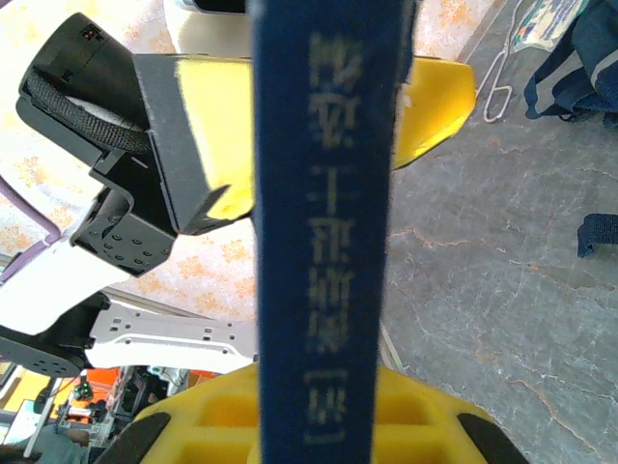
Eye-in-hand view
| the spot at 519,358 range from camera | 33.0 centimetres |
